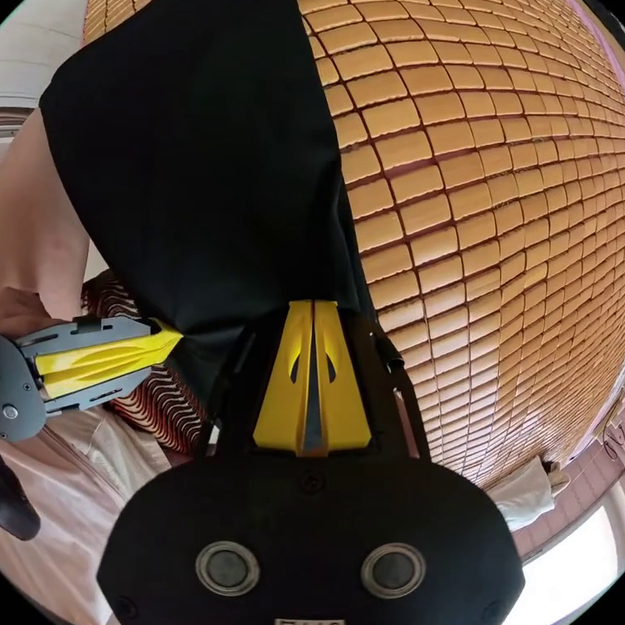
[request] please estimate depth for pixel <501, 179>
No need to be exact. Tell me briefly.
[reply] 13 centimetres, roughly.
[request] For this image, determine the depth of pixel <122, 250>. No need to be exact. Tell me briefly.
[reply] About 14 centimetres from the camera.
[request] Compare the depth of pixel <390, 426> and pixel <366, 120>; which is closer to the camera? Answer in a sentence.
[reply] Pixel <390, 426> sits closer.
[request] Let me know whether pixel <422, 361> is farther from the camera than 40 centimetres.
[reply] no
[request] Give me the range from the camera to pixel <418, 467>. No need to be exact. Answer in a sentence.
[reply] I'd estimate 5 centimetres.
